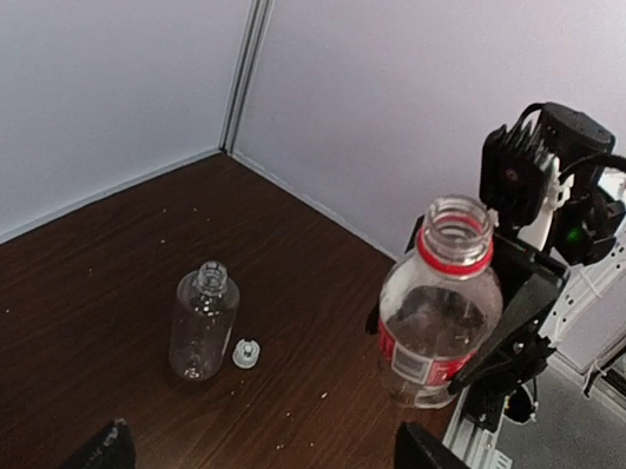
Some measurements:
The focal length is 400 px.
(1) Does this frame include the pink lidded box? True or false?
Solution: False
(2) left shift needed to align gripper with the labelled bottle near 436,319? True or false?
Solution: False
(3) Give a pixel on an uncapped plain bottle, and its distance along the optical axis in millimeters.
Solution: 204,322, 399 millimeters
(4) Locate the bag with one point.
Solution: No bag in view, so I can't say.
